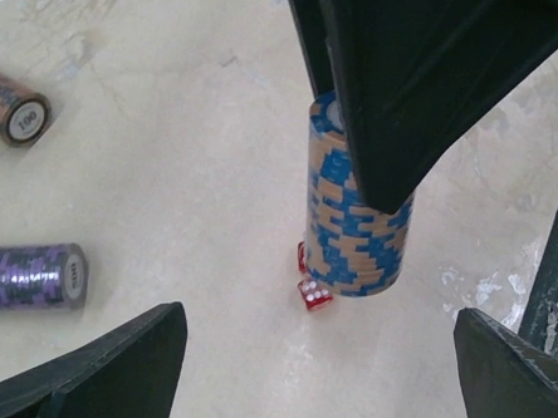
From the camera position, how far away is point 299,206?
14.22 inches

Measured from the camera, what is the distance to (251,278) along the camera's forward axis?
346mm

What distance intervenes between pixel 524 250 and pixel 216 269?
201 millimetres

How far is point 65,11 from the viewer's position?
42.9 centimetres

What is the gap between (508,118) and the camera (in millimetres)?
377

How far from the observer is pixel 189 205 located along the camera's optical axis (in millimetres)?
366

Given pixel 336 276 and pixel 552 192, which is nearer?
pixel 336 276

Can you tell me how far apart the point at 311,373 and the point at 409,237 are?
0.107 m

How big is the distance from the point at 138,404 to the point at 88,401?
0.023 m

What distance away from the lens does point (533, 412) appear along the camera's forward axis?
0.272 feet

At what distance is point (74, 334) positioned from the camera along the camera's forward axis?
340mm

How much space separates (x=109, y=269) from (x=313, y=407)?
0.502 ft

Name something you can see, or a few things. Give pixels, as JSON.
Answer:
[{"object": "dice", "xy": [313, 290]}]

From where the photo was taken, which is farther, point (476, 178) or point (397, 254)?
point (476, 178)

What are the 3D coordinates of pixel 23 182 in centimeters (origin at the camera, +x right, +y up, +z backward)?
(-16.6, 1.7, -37.9)

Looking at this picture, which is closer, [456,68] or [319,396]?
[456,68]

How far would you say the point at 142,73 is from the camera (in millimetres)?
405

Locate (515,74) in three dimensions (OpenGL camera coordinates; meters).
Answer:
(0.061, 0.035, -0.133)
